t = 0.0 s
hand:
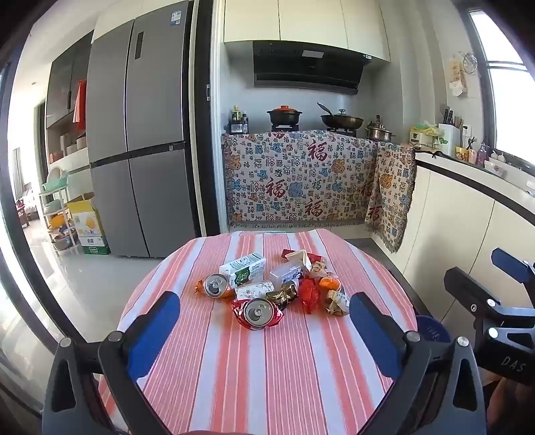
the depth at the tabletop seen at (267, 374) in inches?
10.6 inches

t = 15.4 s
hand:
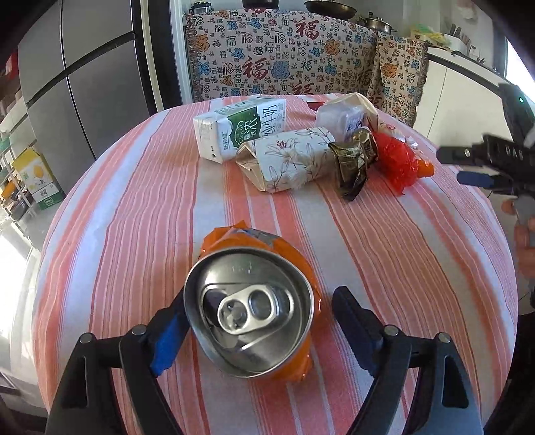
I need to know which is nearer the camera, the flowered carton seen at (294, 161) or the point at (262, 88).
the flowered carton seen at (294, 161)

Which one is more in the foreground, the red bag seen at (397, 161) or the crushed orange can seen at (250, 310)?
the crushed orange can

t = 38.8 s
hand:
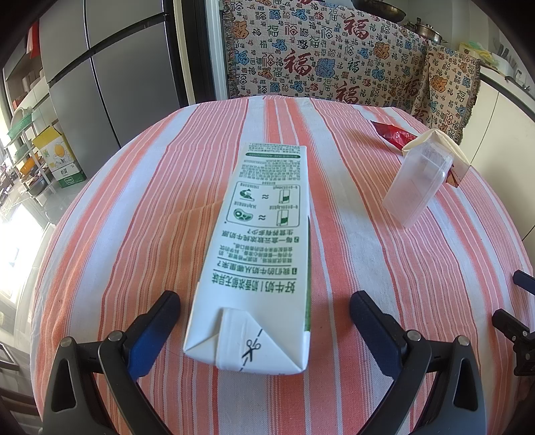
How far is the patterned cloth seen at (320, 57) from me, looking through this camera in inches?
23.5 inches

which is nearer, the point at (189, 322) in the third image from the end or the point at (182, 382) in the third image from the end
the point at (182, 382) in the third image from the end

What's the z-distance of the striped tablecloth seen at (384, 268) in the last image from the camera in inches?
4.5 inches

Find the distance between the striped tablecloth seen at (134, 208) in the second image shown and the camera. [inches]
6.0 inches

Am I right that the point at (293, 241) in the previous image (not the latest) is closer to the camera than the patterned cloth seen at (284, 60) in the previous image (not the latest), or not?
yes

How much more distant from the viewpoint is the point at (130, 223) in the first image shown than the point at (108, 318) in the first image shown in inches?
14.2 inches

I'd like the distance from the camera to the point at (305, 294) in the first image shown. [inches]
15.4 inches

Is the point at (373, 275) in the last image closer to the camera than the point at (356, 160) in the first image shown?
yes

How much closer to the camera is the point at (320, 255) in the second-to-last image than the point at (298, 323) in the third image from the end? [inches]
9.6 inches

